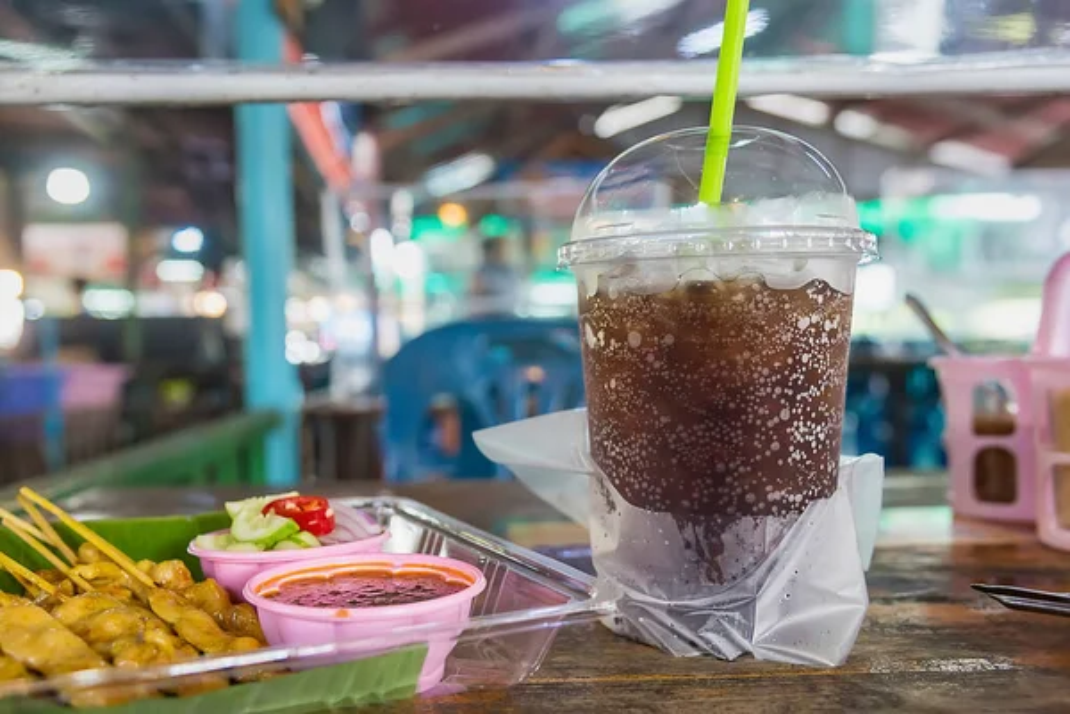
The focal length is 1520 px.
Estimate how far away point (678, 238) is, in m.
0.48
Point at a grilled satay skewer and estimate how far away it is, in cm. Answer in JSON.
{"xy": [156, 595], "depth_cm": 48.4}
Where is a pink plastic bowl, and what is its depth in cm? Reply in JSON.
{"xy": [371, 616], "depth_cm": 44.1}
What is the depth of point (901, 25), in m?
0.83
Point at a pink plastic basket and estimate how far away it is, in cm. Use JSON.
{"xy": [985, 445], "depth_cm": 71.2}
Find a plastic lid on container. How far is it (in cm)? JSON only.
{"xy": [744, 216], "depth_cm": 47.9}
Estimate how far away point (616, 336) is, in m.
0.49
